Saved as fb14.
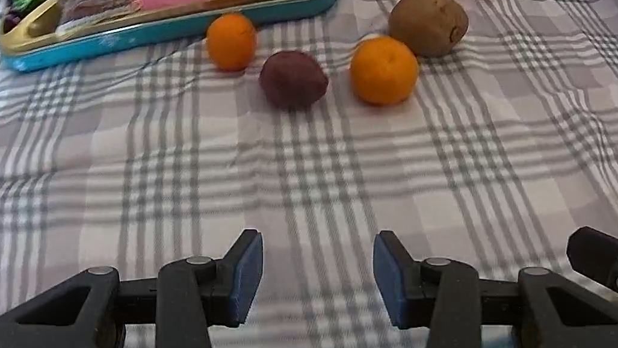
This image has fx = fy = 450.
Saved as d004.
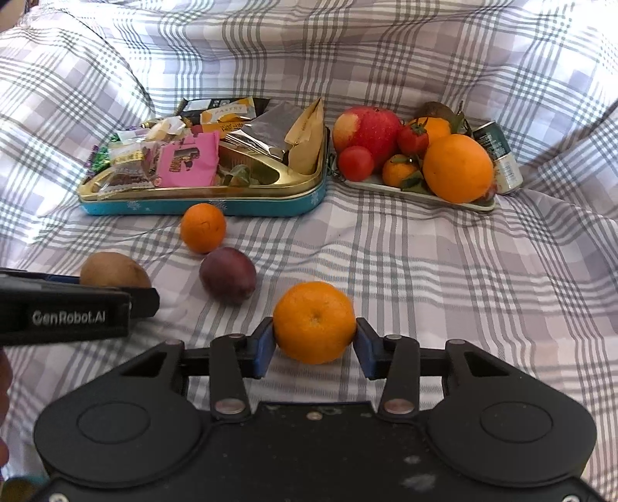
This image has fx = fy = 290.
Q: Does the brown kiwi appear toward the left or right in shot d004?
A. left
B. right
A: A
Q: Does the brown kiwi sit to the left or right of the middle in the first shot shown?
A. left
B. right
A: B
